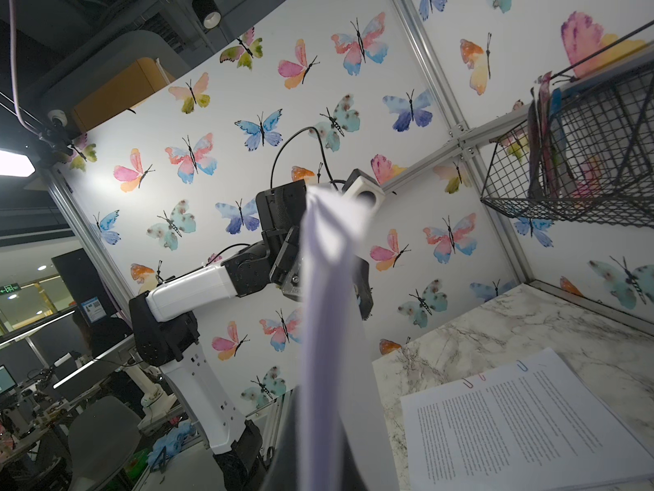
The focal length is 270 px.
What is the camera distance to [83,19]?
1841mm

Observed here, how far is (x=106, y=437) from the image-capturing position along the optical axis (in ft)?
4.52

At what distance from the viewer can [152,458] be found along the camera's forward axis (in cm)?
86.2

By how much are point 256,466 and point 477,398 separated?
0.45 meters

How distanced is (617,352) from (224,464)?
2.313ft

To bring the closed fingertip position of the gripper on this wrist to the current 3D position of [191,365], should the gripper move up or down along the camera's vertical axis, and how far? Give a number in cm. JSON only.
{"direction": "down", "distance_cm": 15.3}

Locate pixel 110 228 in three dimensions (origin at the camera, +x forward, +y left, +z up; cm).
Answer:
(75.6, 63.9, 4.7)

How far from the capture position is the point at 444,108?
0.75m

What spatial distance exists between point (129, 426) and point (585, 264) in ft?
6.55

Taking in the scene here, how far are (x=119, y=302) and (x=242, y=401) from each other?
1.530 ft

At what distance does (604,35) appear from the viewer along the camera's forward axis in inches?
15.27

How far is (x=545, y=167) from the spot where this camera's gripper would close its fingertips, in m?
0.43

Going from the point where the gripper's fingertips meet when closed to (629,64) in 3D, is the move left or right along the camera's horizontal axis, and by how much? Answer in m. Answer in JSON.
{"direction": "right", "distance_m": 0.352}

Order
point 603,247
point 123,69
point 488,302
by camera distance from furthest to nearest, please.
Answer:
point 123,69 → point 488,302 → point 603,247

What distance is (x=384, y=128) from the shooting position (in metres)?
0.78

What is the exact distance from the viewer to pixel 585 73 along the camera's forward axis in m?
0.41

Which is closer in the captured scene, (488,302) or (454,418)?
(454,418)

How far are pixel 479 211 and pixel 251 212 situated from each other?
0.65 meters

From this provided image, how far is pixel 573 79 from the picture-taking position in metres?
0.42

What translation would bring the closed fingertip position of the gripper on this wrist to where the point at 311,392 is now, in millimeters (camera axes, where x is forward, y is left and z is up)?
(-10, -2, 8)

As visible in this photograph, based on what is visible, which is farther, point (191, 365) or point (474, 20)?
point (474, 20)

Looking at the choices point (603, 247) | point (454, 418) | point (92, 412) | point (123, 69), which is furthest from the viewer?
point (123, 69)

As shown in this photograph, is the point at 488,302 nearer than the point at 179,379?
No

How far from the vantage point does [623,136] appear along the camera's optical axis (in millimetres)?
389

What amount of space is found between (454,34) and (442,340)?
671 mm

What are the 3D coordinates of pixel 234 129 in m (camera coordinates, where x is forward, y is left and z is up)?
(0.776, 0.270, 0.315)

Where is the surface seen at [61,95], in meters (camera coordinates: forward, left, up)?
(1.887, 2.000, 1.053)
